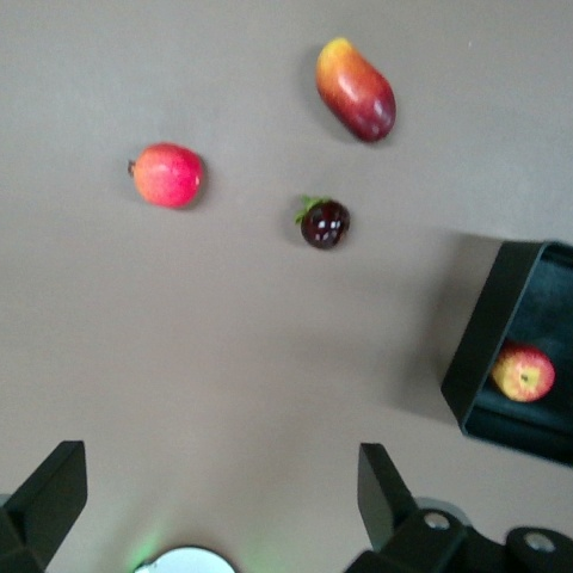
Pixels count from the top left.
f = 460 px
Q: If a robot correctly reported which side of the apple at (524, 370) the oblong fruit at (355, 90) is on, what did it report, right or left?
A: left
Q: If this photo were printed on clear film and viewed from the back, would the apple be on the right or left of the oblong fruit at (355, 90)?
A: left
